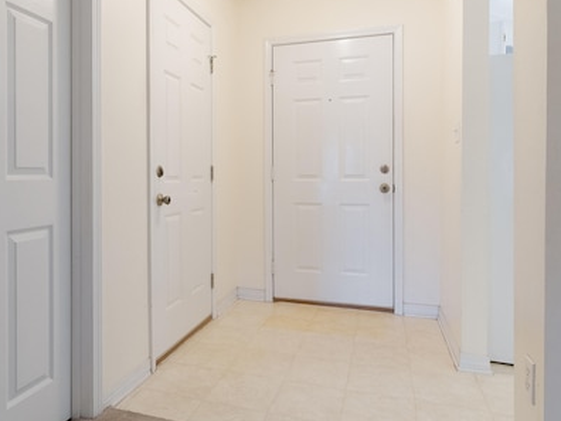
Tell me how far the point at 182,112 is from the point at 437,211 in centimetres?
191

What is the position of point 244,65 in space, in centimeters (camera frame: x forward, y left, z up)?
(339, 30, 117)

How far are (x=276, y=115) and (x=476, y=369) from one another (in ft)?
6.96

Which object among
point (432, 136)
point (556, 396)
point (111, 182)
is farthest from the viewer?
point (432, 136)

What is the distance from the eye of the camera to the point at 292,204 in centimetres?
339

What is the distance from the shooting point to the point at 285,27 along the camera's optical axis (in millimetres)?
3296

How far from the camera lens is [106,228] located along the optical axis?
1.77m

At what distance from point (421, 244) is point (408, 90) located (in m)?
1.11

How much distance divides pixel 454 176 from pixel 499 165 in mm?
263

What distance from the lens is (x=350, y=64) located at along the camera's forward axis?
3.20 m

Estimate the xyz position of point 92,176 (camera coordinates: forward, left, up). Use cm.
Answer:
(165, 76, 14)

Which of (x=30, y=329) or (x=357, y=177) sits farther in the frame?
(x=357, y=177)

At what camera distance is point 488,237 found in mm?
2294

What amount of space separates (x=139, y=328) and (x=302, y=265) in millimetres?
1618

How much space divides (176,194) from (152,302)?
635mm

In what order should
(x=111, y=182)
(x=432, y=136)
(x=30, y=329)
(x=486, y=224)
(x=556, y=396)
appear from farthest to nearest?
(x=432, y=136) → (x=486, y=224) → (x=111, y=182) → (x=30, y=329) → (x=556, y=396)

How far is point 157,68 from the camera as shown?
2170mm

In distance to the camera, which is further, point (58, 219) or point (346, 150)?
point (346, 150)

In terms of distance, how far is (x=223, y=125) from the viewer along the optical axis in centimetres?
314

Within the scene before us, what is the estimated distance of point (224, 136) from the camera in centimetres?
316

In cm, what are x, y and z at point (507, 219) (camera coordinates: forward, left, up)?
(233, -115, -4)

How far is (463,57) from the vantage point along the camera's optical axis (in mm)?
2268

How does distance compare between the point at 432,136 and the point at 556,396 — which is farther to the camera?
the point at 432,136
